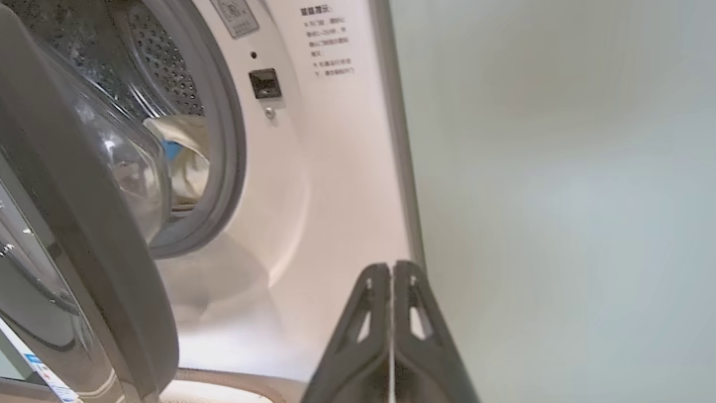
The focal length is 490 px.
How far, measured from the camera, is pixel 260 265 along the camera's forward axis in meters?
0.492

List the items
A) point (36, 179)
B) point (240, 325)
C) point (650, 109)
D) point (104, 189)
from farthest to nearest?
point (240, 325) → point (650, 109) → point (104, 189) → point (36, 179)

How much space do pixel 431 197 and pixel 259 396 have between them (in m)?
0.333

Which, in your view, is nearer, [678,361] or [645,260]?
[645,260]

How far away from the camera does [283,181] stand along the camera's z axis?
0.429m

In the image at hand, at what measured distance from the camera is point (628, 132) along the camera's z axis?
313mm

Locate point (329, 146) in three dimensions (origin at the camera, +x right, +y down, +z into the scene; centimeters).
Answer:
(-2.2, -4.3, 37.8)

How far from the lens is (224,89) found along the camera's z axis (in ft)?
1.287

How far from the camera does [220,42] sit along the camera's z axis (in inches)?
14.70

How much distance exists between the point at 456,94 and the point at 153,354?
0.248 meters

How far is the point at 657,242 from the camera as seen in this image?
349 millimetres

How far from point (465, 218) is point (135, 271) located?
237mm

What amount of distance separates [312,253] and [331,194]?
0.232ft

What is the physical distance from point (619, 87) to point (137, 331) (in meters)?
0.323

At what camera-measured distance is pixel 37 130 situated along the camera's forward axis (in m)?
0.222

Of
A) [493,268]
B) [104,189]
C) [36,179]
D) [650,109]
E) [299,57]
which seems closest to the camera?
[36,179]

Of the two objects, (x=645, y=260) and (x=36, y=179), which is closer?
(x=36, y=179)

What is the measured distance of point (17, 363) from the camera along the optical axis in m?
0.744

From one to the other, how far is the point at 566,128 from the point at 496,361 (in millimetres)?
249

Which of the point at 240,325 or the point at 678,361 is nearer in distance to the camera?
the point at 678,361

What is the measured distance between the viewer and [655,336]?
39.6 centimetres

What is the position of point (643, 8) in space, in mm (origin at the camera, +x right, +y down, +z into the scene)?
(167, -114, 273)

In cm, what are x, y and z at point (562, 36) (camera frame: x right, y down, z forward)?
(12.6, -10.3, 29.3)
